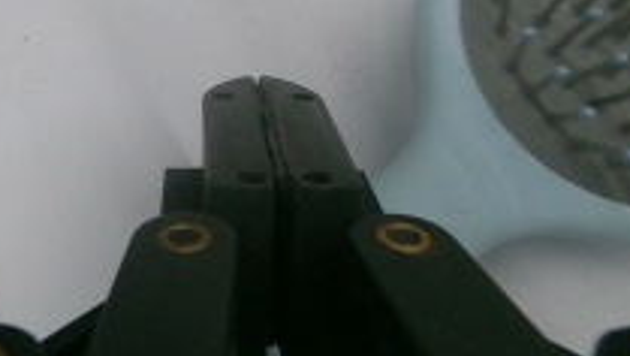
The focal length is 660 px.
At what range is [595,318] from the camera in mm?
108

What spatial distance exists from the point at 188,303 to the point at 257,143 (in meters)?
0.032

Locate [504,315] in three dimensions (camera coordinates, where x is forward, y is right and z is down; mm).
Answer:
(66, 17, 13)

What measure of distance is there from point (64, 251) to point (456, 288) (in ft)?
0.246

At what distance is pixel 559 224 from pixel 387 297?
1.94 inches

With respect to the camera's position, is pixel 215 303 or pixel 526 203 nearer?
pixel 215 303

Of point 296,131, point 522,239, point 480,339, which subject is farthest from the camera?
point 522,239

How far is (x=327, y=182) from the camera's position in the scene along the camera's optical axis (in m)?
0.083

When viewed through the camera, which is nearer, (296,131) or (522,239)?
(296,131)

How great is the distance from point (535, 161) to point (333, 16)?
5.3cm

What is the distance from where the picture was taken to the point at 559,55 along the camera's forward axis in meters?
0.124

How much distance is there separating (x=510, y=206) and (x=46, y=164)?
3.21 inches

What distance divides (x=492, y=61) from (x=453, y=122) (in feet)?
0.041

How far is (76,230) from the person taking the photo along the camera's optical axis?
0.383 ft

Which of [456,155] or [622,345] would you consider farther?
[456,155]

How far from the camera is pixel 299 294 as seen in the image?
82 millimetres

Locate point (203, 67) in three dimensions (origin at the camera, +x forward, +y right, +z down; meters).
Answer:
(0.130, -0.023, -0.022)

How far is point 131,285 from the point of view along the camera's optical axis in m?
0.064

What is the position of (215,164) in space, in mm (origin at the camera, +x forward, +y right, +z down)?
(84, -13, -2)

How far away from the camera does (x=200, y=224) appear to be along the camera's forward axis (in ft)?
0.247

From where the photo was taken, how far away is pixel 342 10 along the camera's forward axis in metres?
0.139

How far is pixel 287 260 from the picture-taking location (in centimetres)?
8.2

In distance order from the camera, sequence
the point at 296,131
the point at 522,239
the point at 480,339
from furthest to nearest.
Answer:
1. the point at 522,239
2. the point at 296,131
3. the point at 480,339
